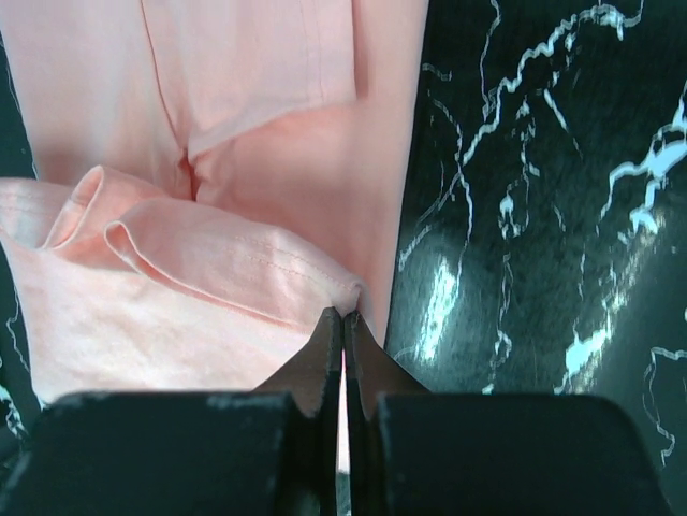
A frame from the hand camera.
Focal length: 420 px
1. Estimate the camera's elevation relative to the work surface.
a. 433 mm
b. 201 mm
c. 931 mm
b
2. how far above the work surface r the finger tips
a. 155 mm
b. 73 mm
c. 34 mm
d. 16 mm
b
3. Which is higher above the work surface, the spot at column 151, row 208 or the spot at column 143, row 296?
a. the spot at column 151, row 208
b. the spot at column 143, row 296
a
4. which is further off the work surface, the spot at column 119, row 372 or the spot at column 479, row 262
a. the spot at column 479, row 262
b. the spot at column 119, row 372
b
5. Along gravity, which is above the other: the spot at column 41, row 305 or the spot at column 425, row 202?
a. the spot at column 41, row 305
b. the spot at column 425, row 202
a
